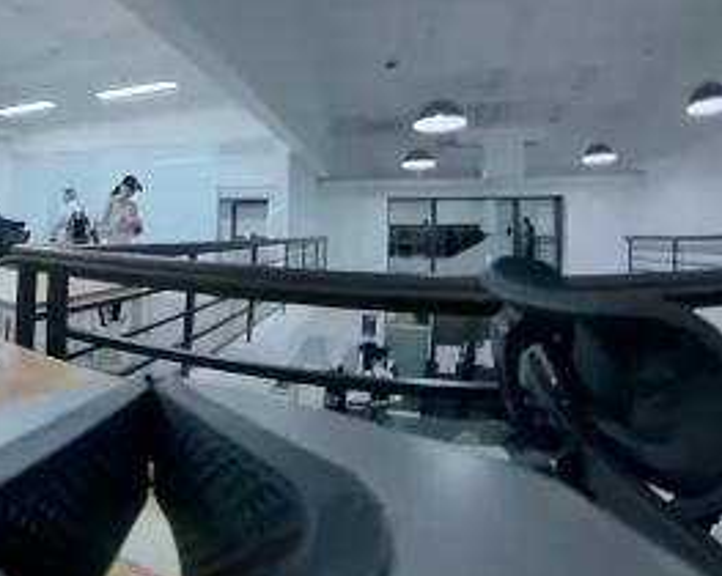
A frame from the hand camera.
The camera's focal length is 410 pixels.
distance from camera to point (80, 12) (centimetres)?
About 306.0 centimetres.

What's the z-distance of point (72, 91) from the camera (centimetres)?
About 463.5 centimetres.

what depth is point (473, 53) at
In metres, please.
About 4.998 metres.

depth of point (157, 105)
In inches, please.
About 194.9 inches.

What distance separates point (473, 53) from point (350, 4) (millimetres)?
About 1994 millimetres.

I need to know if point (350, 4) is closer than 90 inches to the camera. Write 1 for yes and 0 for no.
0

